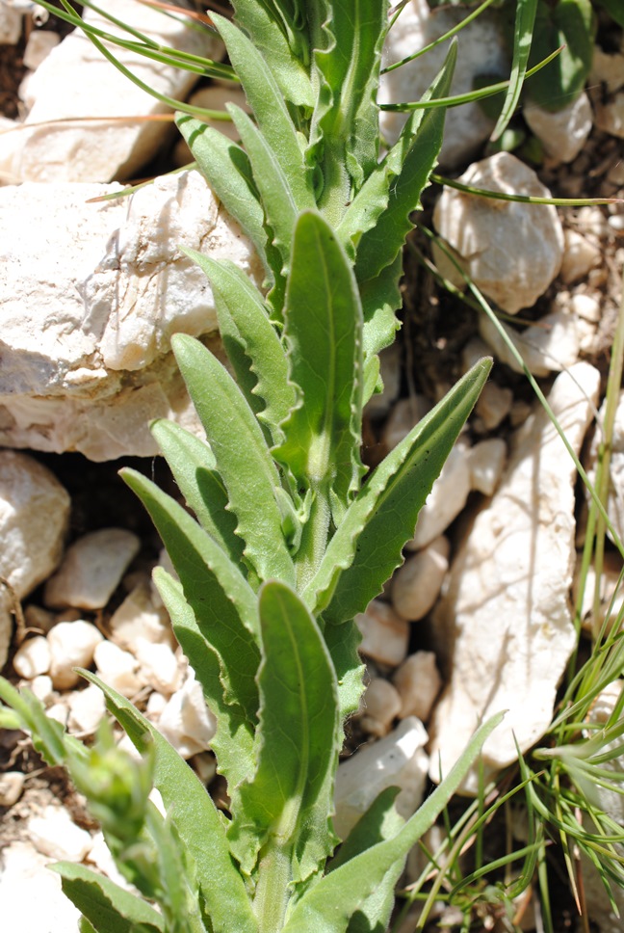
[request] In this image, is the small pebble @ (x=91, y=570) over 4 inches away from the camera? Format: JSON
[reply] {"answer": true}
[request] What distance separates the surface at (x=606, y=148) from the camera in inches? A rough figure will do. Format: JSON
[reply] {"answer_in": 8}
[request] Which is closest to the camera between the green leaf @ (x=290, y=740) and the white rock @ (x=514, y=589)? Format: JSON
[reply] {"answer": "green leaf"}
[request] At what distance from the camera does the surface at (x=153, y=199) appear in inches? A rough figure will do. Format: JSON
[reply] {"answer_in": 7}
[request] How far from the camera would you say the surface at (x=110, y=681) is in inches? A rough figure will do. Format: JSON
[reply] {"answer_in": 7}
[request] Could you tell me how far apart the green leaf @ (x=290, y=740) and the white rock @ (x=514, y=589) really are in inches? A rough figure will do. Format: JSON
[reply] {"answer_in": 2}
[request] At what distance from the camera does the surface at (x=505, y=232) appear in inches? A rough figure will do. Format: JSON
[reply] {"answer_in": 8}
